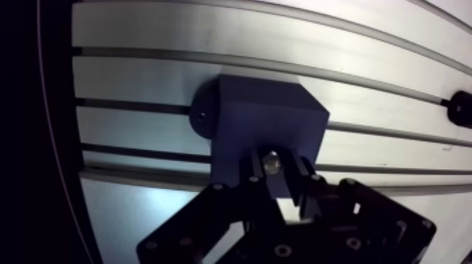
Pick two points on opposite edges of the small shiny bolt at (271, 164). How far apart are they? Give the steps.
Physical size: about 1.5 cm
Edge pixels: (269, 153), (274, 174)
Apparent size = sqrt((274 - 269)^2 + (174 - 153)^2) = 22 px
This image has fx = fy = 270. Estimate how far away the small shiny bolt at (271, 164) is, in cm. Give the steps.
Depth = focal length * physical size / apparent size = 270 * 1.5 / 22 = 18.4 cm
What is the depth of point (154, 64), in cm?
22.2
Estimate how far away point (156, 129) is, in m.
0.250
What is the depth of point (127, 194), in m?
0.268
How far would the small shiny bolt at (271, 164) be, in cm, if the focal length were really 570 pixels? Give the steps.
Depth = focal length * physical size / apparent size = 570 * 1.5 / 22 = 38.9 cm
